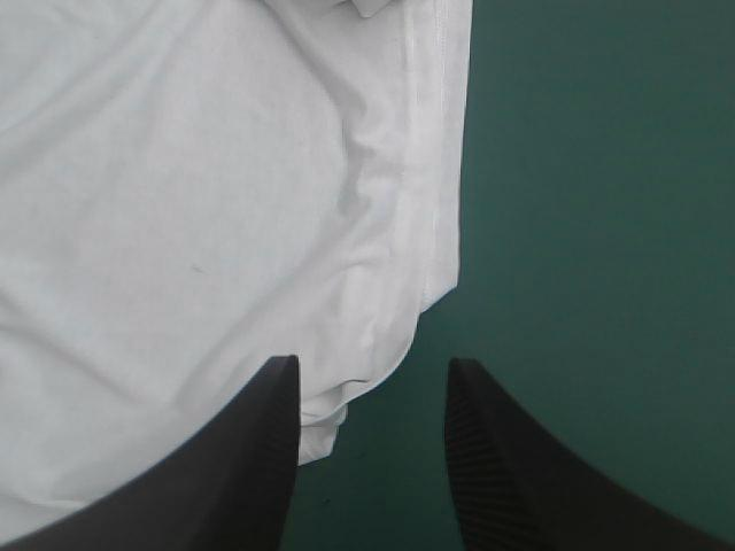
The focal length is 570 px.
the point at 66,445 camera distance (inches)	13
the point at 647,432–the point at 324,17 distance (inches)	12
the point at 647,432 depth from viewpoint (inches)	12
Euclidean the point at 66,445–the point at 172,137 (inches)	7
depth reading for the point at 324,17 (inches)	14
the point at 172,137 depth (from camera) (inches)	13
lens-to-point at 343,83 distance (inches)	13
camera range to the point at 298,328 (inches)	13
